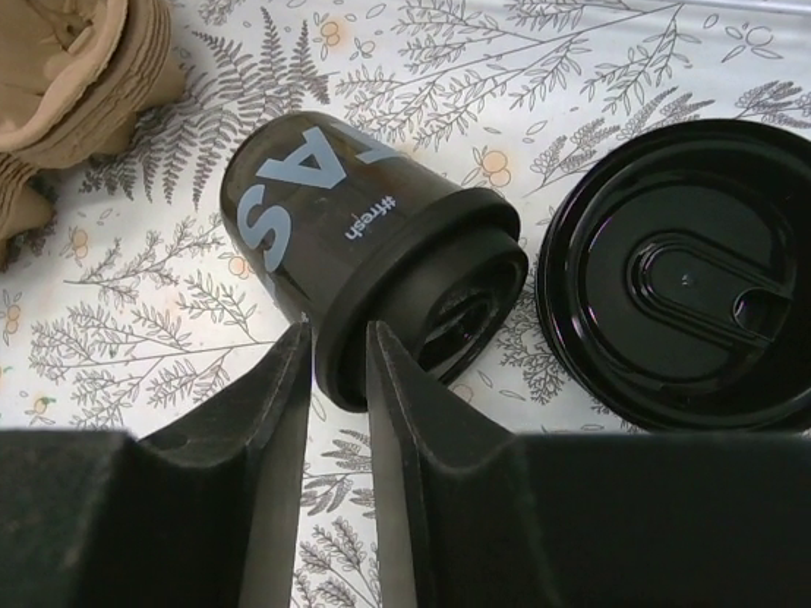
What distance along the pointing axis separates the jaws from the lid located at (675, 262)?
3.0cm.

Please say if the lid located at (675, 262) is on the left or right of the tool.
Right.

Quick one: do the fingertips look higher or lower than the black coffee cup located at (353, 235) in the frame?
Lower.

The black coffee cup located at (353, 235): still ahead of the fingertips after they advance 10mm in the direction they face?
Yep.

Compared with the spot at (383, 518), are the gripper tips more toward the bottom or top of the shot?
Top.

